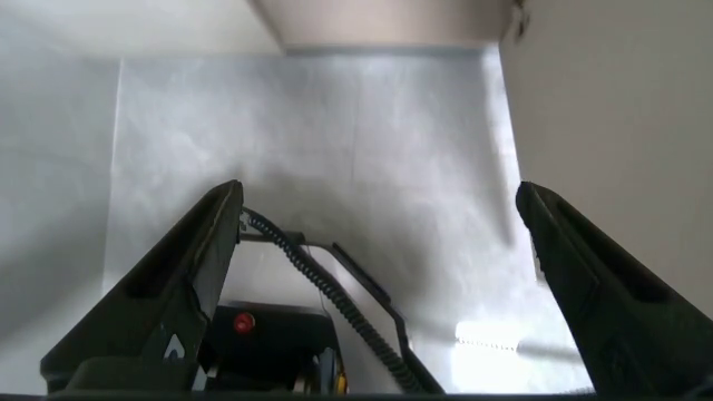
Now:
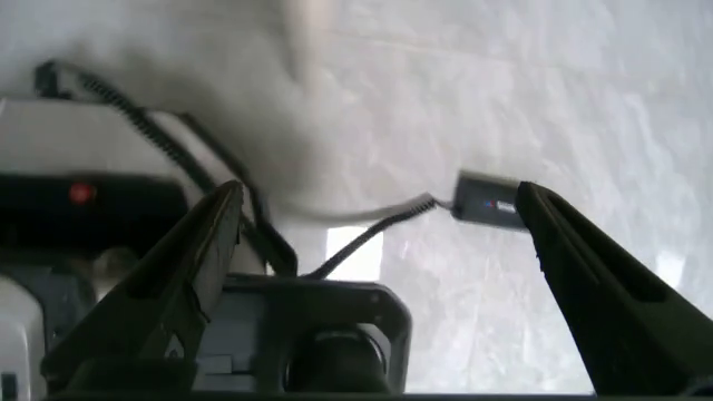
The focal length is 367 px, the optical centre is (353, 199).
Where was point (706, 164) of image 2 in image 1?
out of view
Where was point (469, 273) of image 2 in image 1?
out of view
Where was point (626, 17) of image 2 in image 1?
out of view
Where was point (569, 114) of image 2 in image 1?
out of view
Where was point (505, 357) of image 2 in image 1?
out of view
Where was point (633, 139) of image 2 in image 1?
out of view
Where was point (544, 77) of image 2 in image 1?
out of view
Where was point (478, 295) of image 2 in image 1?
out of view
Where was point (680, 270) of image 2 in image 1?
out of view
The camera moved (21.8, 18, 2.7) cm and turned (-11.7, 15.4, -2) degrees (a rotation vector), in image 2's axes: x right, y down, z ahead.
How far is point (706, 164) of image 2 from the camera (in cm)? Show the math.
Match in image 1: out of view, so can't triangulate
Estimated depth ≈ 85.2 cm
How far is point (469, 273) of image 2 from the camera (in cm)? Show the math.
Match in image 1: out of view, so can't triangulate
Estimated depth ≈ 83.1 cm
